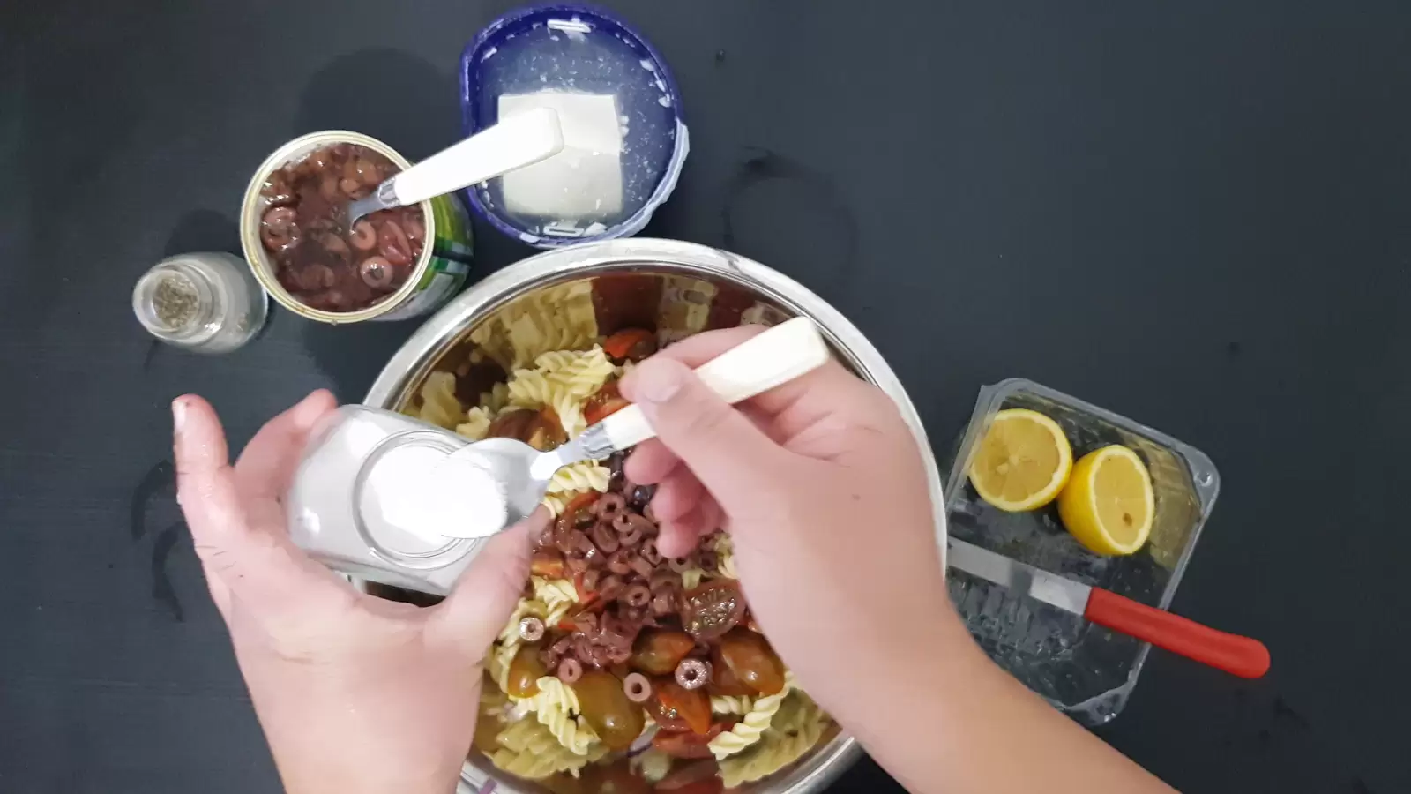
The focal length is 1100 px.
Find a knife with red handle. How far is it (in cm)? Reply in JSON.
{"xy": [1116, 612], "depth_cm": 59.7}
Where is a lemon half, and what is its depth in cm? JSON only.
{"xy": [1109, 502], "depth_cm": 61.4}
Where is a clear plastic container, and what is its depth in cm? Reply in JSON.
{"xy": [1048, 545], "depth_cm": 65.6}
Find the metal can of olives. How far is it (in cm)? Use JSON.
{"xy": [427, 269], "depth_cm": 56.2}
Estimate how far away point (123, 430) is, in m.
0.643
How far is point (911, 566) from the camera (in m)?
0.490
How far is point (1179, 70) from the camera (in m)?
0.663
